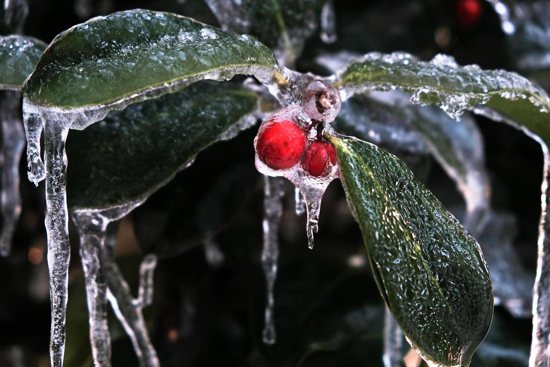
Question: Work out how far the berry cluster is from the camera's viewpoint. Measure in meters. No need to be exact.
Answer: 0.15 m

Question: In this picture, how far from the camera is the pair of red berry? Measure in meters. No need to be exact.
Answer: 0.15 m

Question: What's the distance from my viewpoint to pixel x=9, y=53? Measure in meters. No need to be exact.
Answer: 0.16 m

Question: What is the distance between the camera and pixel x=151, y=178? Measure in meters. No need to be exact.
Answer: 0.17 m

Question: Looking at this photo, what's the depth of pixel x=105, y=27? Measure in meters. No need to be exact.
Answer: 0.15 m

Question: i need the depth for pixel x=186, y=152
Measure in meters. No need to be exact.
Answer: 0.17 m

